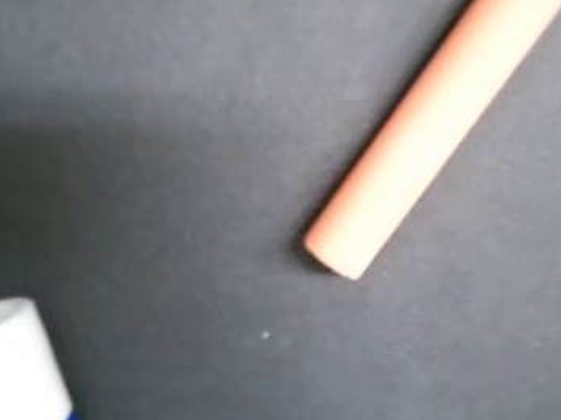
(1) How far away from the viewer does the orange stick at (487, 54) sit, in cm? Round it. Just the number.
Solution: 7
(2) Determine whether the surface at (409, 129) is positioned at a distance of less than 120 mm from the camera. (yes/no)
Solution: yes
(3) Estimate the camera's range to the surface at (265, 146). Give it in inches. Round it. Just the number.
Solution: 3
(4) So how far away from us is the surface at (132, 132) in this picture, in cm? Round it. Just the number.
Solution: 8
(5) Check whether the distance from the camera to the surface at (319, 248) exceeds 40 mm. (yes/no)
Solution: yes
